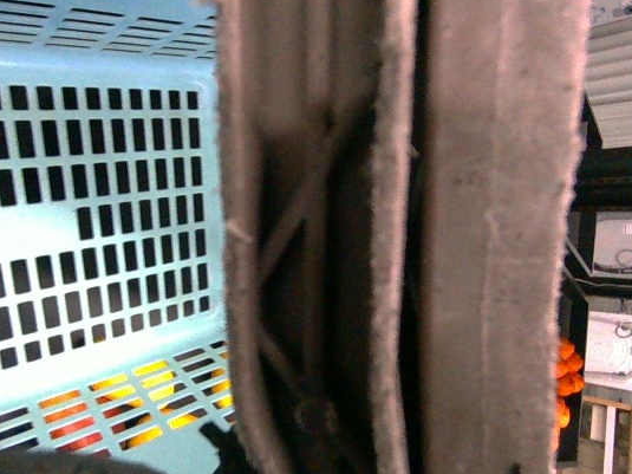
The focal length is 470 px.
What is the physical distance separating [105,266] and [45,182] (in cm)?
6.6

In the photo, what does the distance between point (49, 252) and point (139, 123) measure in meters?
0.10

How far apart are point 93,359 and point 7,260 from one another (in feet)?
0.29

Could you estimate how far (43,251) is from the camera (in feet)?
0.92

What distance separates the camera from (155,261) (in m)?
0.33

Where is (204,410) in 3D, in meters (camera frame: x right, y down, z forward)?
(-0.070, 0.110, 0.293)

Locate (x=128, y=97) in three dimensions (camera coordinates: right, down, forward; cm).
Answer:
(-11.8, -8.8, 29.3)

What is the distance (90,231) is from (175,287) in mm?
76

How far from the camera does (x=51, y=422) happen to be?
0.917ft

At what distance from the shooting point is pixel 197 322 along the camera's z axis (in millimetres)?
364

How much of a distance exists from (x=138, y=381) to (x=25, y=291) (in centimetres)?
9.4

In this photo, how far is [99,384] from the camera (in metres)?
0.31

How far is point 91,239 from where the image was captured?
298 millimetres

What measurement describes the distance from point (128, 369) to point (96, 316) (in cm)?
4.6

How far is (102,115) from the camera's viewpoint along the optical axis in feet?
0.93

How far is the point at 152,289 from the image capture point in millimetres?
333

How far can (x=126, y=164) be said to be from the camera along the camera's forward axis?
304 mm

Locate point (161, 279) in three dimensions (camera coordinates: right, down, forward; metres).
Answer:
(-0.111, 0.031, 0.335)
